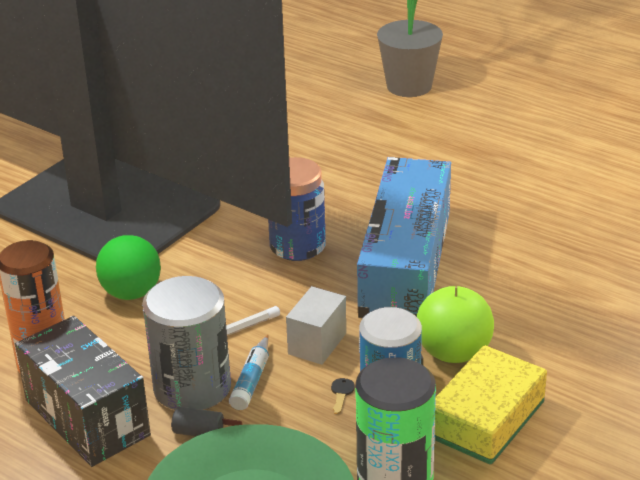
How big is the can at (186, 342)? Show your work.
Physical size ~ 12.2 cm
Edges: (181, 276), (192, 407)
Size in the image = sqrt((192 - 181)**2 + (407 - 276)**2) = 131 px
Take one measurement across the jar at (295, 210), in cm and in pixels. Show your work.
Physical size ~ 11.0 cm
Edges: (294, 157), (297, 260)
Size in the image = sqrt((297 - 294)**2 + (260 - 157)**2) = 103 px
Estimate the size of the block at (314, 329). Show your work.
Physical size ~ 7.0 cm
Edges: (305, 359), (326, 291)
Size in the image = sqrt((326 - 305)**2 + (359 - 291)**2) = 71 px
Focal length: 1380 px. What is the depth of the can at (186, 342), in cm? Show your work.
Depth = focal length * physical size / size in the image = 1380 * 12.2 / 131 = 128.5 cm
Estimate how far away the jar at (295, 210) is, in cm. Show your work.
Depth = focal length * physical size / size in the image = 1380 * 11.0 / 103 = 147.4 cm
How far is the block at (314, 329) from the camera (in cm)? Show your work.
Depth = focal length * physical size / size in the image = 1380 * 7.0 / 71 = 136.1 cm
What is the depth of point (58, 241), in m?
1.516
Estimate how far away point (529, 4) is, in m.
1.987
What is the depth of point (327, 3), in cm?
200.7
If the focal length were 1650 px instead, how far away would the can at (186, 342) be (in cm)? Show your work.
Depth = focal length * physical size / size in the image = 1650 * 12.2 / 131 = 153.7 cm
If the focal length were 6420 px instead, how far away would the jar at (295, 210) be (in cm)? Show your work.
Depth = focal length * physical size / size in the image = 6420 * 11.0 / 103 = 685.6 cm
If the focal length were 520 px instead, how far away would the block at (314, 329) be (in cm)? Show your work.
Depth = focal length * physical size / size in the image = 520 * 7.0 / 71 = 51.3 cm
